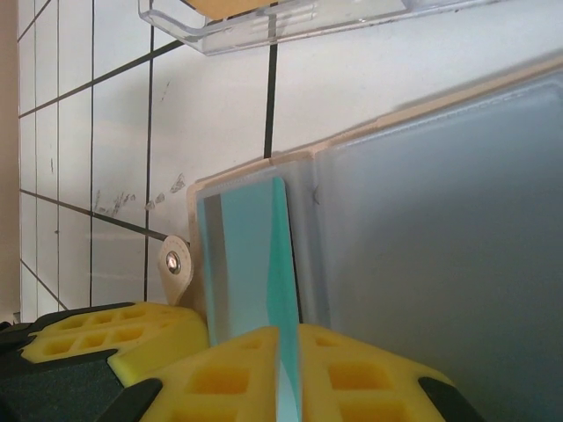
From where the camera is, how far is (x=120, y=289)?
0.766 feet

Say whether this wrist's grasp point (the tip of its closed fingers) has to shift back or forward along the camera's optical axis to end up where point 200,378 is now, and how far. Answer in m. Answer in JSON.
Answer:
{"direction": "back", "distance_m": 0.024}

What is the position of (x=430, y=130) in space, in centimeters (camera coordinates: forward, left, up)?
(8.7, -3.8, 2.1)

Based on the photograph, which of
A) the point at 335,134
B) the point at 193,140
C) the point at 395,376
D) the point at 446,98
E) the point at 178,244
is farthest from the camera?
the point at 193,140

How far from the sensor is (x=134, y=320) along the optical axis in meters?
0.142

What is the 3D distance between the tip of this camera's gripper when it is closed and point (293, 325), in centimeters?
1.7

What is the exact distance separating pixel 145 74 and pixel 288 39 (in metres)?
0.114

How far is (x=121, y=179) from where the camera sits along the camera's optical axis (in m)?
0.227

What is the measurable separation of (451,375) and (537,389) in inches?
0.67

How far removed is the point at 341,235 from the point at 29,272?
19.83 inches

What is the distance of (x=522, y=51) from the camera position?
73 millimetres

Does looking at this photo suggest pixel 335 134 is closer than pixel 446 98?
No

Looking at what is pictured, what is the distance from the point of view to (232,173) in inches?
5.67

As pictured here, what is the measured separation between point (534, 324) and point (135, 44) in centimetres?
23.3

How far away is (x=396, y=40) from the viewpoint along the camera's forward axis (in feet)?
0.304

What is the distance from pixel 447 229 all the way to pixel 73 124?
31.9cm

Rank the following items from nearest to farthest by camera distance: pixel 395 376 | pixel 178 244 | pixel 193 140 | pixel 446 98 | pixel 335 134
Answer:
pixel 395 376, pixel 446 98, pixel 335 134, pixel 178 244, pixel 193 140

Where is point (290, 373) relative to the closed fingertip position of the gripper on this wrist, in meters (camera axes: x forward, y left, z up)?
(0.019, -0.001, -0.017)

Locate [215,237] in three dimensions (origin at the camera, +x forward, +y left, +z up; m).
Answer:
(0.141, 0.026, -0.009)

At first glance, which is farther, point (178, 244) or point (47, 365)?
point (178, 244)

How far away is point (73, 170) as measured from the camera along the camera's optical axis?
0.303m

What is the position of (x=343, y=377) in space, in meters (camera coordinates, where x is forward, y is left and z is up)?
(0.071, -0.013, -0.033)

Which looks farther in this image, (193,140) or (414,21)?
(193,140)

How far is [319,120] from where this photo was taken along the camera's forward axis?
112 mm

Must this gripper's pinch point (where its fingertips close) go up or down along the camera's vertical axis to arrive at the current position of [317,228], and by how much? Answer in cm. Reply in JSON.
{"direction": "up", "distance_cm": 3.0}

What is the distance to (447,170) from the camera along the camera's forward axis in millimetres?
84

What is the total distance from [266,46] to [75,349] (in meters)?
0.130
